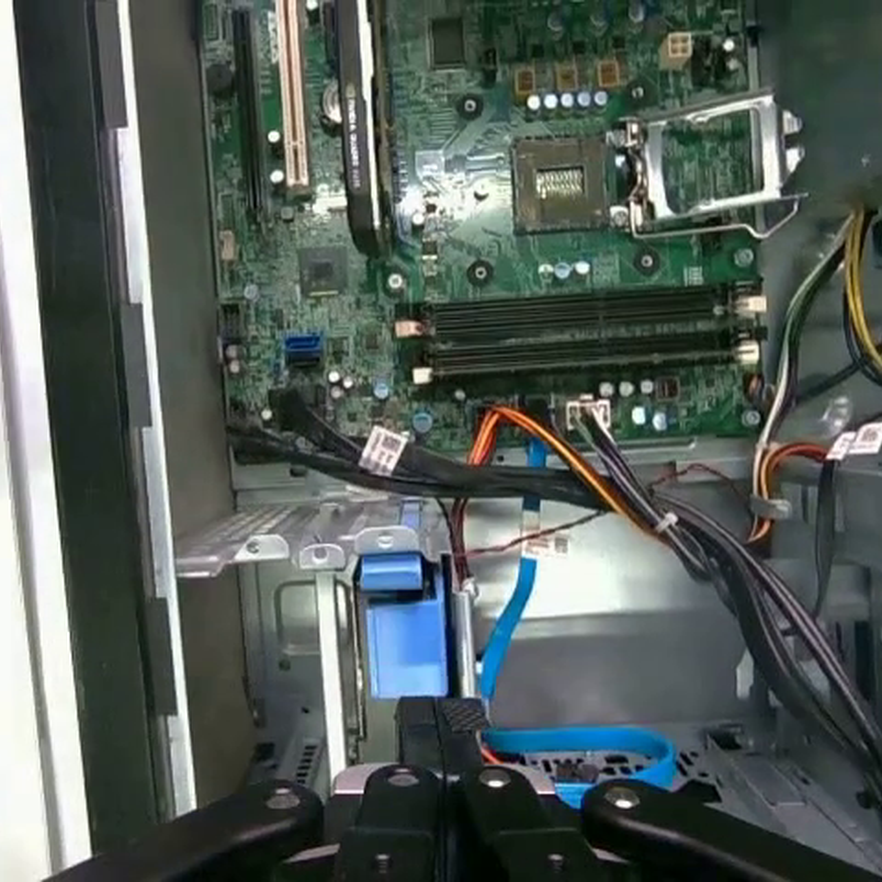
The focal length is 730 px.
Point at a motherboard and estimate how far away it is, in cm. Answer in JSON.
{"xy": [436, 258], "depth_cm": 33.2}
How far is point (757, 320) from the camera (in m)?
0.315
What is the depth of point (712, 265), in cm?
32.8
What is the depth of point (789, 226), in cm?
33.3
